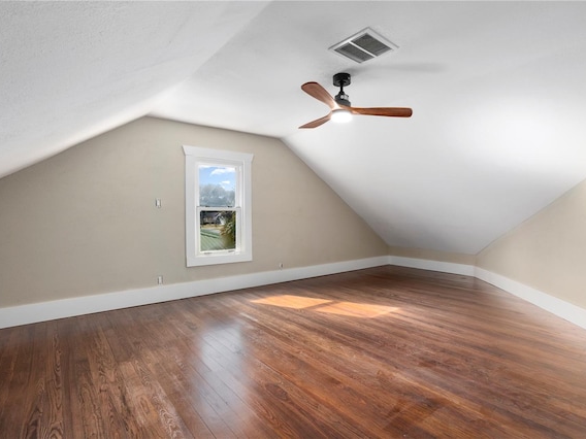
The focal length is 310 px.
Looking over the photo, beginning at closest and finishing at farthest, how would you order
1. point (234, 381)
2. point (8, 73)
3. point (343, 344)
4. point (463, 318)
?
point (8, 73), point (234, 381), point (343, 344), point (463, 318)

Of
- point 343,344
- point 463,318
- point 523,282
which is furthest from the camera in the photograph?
point 523,282

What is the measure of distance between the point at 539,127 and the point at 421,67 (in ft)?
4.79

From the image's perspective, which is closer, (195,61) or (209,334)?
(195,61)

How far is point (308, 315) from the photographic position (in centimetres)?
385

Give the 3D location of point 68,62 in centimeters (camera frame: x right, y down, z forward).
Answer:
(-89, -63, 129)

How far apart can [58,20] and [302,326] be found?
3212 mm

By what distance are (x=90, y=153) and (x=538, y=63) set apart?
16.0ft

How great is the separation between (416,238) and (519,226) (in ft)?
7.06

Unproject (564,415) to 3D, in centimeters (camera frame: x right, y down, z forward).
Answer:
(167, 120, 184)

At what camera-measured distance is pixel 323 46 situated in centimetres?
257

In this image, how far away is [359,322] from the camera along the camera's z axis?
3617mm

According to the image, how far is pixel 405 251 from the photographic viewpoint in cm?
732

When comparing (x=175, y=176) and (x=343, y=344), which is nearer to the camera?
(x=343, y=344)

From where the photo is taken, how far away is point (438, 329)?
10.9ft

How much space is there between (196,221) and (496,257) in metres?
5.03

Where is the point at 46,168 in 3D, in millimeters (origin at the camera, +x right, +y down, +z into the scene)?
(-2895, -602, 3837)

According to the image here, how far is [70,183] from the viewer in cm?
397

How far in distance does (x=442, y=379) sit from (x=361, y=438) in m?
0.95

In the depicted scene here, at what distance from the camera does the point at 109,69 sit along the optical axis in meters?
1.67

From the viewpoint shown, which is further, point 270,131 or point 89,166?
point 270,131

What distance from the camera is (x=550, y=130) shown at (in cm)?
309

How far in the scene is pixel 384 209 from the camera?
20.3 ft
